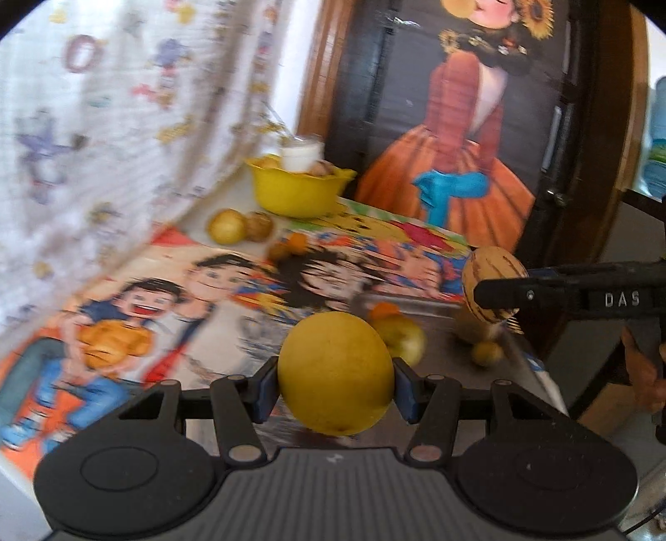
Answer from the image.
How far is the yellow lemon at pixel (x=335, y=373) from me, looking through this camera?
11.1 cm.
Which is more close to camera, the white cup at pixel (x=302, y=154) or the painted dark door at pixel (x=466, y=125)?
The white cup.
From where the camera sits, does the yellow bowl at pixel (x=298, y=189) lie nearer than the cartoon-print table at pixel (x=167, y=283)? True or false?
False.
Which is at a greater distance from the camera, the green apple at pixel (x=402, y=339) or the point at (x=193, y=162)?
The point at (x=193, y=162).
